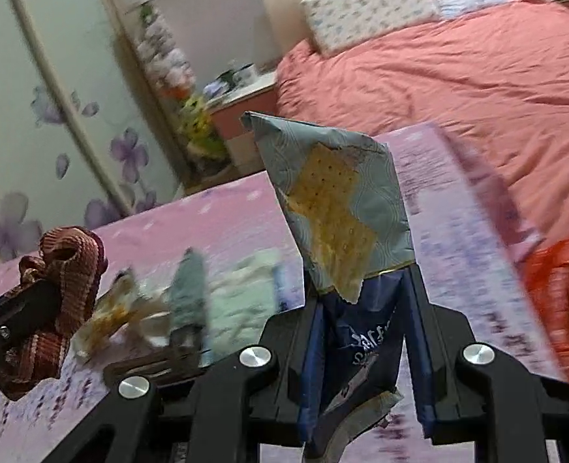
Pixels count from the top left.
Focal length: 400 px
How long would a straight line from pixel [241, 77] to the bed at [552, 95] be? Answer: 165.1 centimetres.
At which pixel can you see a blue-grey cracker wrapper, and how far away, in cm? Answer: [337, 206], 10.7 centimetres
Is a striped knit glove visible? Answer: No.
